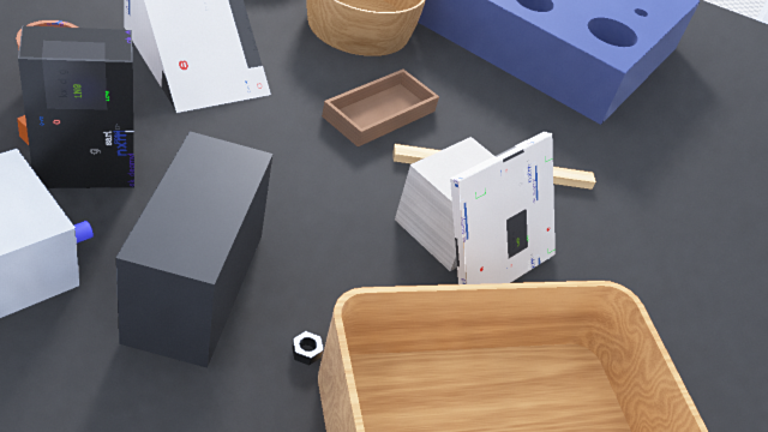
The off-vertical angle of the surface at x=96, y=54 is 88 deg.
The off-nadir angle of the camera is 47 deg.
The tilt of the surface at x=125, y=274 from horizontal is 90 deg.
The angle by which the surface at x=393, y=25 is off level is 86 deg.
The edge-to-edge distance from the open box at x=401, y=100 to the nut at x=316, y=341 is 19 cm.
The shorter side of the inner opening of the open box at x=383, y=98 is 4 cm.
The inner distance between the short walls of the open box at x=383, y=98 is 8 cm.
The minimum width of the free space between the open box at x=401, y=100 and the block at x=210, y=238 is 12 cm.
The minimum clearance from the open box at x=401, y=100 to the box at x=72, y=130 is 15 cm.
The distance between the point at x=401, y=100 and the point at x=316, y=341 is 26 cm.
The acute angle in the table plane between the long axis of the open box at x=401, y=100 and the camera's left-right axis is 44 deg.
